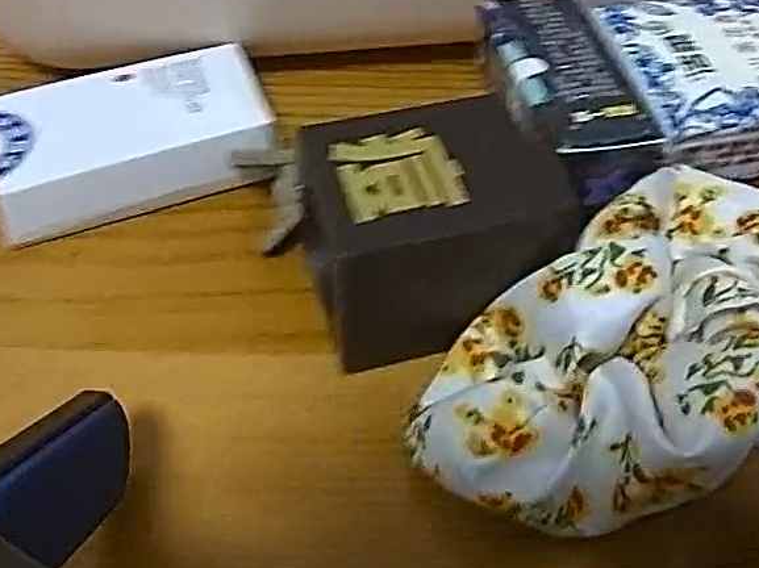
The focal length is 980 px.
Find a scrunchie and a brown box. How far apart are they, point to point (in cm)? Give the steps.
Scrunchie: pixel (625, 364), depth ≈ 14.6 cm
Brown box: pixel (441, 226), depth ≈ 15.7 cm
Offset across the image ≈ 3.5 cm
Depth offset = 15.7 − 14.6 = 1.1 cm
Total distance = √(offset across the image² + depth offset²) = √(3.5² + 1.1²) = 3.7 cm
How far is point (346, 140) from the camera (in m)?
0.169
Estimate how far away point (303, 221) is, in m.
0.182
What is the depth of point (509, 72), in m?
0.204
